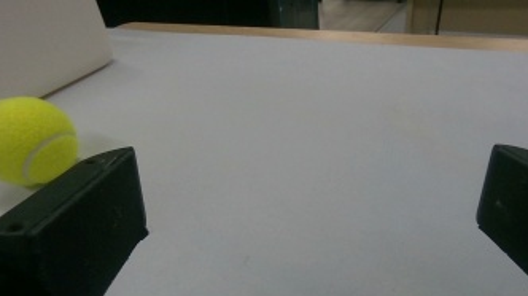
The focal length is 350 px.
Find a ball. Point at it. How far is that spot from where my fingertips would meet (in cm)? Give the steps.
Where the fingertips would meet: pixel (313, 185), depth: about 11.2 cm
Ball: pixel (23, 142), depth: about 23.5 cm
Forward = object depth - fingertip depth = 23.5 - 11.2 = 12.3 cm
Right of the fingertips: about -18.9 cm
Down from the fingertips: about -2.2 cm
Straight-line distance = sqrt(forward^2 + right^2 + down^2) = sqrt(12.3^2 + (-18.9)^2 + (-2.2)^2) = 22.7 cm
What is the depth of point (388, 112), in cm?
29.5
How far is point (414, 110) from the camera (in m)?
0.292
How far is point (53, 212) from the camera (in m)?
0.061
